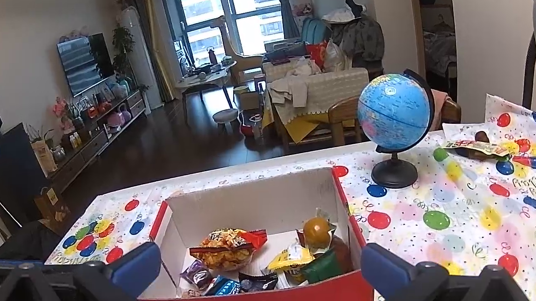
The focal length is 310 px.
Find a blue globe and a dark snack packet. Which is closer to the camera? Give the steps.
Blue globe: at (394, 106), depth: about 46.0 cm
Dark snack packet: at (251, 282), depth: about 37.0 cm
Compare the depths: 37.0 < 46.0
Closer: dark snack packet
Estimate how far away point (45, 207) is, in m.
1.966
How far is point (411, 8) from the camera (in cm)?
175.6
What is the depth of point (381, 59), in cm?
195.4
